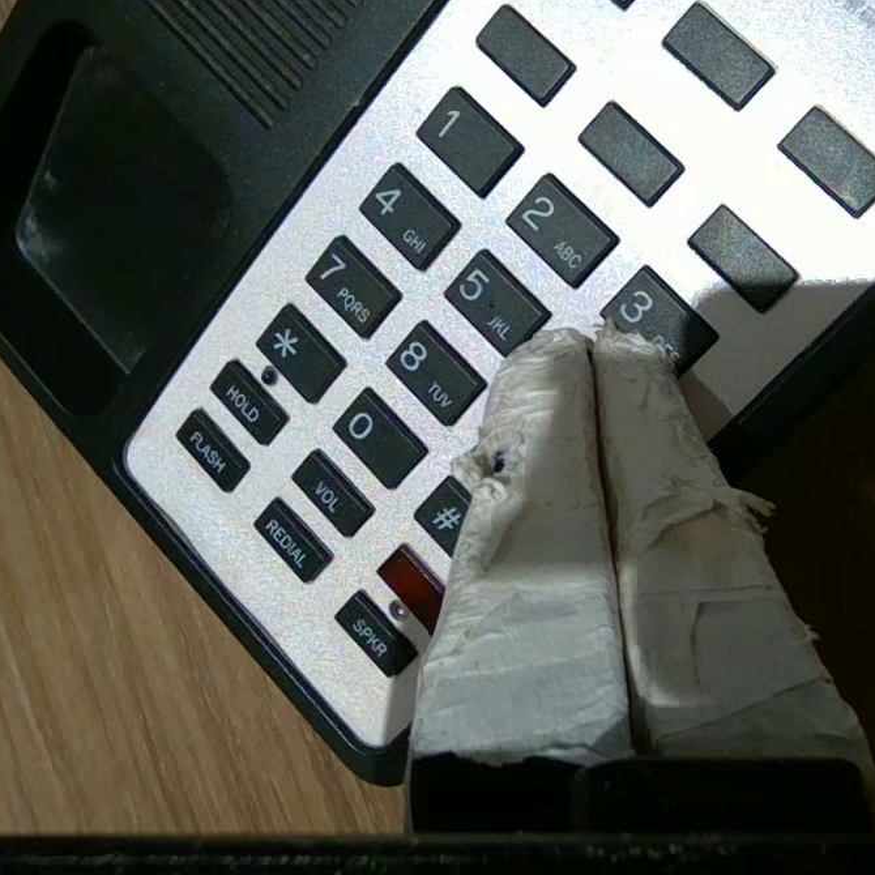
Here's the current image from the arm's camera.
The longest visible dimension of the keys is 1.5 centimetres.
